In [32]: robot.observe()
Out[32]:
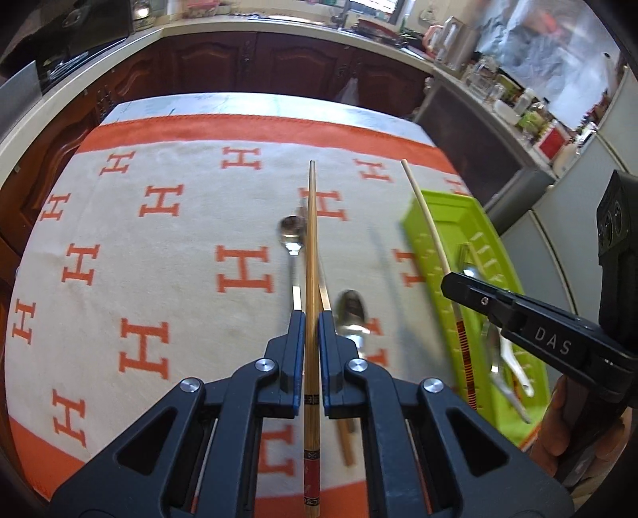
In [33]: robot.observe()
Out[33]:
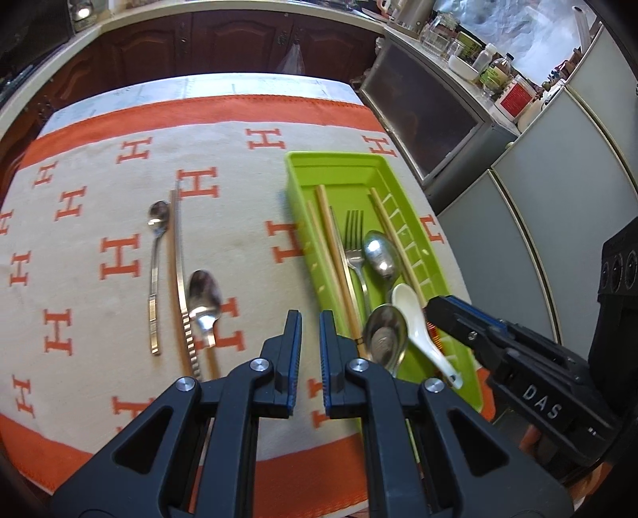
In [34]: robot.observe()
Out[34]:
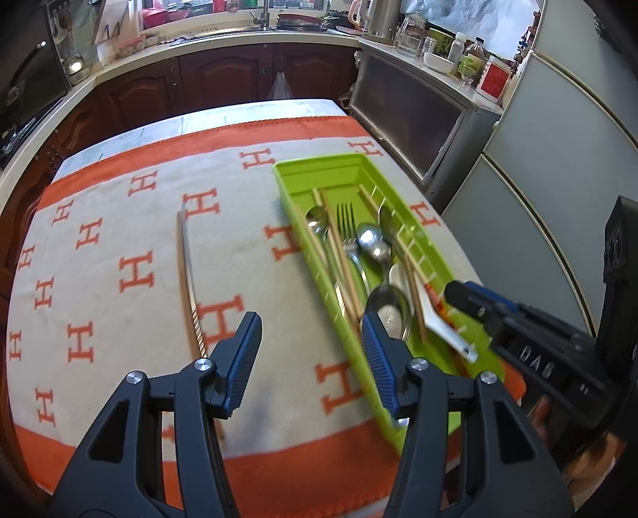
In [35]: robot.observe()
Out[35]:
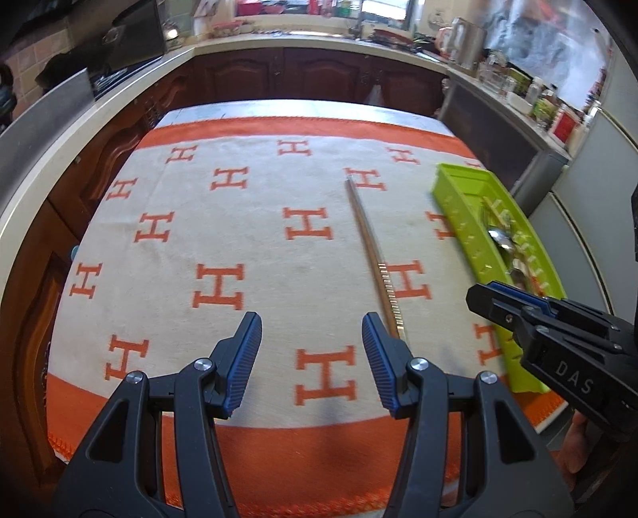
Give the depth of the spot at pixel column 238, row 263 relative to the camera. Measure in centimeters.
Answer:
21.9 cm.
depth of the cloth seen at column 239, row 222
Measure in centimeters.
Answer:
24.8 cm.
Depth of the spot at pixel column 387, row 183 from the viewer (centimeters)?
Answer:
30.8 cm.
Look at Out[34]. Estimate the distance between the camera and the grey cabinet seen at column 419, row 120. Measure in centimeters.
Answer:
64.8 cm.
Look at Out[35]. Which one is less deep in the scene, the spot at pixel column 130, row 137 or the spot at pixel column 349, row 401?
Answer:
The spot at pixel column 349, row 401.
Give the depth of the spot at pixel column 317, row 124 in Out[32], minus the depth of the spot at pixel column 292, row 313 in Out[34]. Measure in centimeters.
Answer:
14.2 cm.
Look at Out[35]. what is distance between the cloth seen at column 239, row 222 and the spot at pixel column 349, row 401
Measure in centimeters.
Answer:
19.8 cm.
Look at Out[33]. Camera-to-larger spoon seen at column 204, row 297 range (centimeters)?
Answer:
18.2 cm.
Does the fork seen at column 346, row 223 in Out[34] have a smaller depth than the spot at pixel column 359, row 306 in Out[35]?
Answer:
No.
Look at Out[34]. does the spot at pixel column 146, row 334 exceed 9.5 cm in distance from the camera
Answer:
Yes.
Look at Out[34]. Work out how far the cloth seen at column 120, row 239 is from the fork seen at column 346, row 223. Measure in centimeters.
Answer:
27.0 cm.
